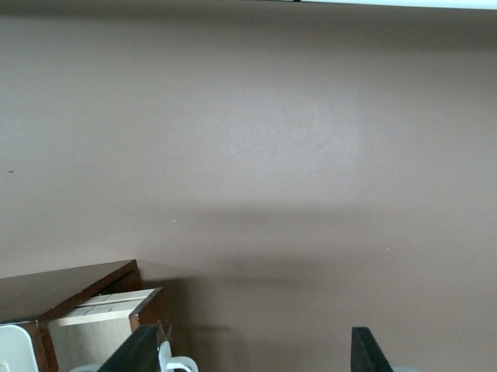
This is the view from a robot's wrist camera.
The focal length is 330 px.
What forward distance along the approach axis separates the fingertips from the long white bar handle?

~7.2 inches

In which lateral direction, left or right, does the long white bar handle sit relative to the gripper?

Left

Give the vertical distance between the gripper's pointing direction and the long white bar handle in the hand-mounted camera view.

6.0 inches down

